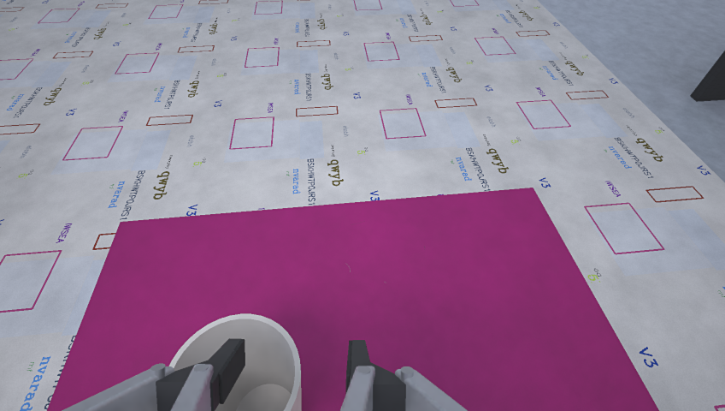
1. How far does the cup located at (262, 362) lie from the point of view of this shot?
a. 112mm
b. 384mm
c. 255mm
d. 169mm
c.
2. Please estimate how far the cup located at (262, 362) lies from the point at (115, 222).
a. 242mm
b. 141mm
a.
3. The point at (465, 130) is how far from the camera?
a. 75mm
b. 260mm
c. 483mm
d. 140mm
c.
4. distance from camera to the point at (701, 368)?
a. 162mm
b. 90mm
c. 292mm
c.
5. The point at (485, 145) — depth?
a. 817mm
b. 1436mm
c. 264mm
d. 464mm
d.
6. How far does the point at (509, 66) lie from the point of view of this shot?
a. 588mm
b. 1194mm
a.
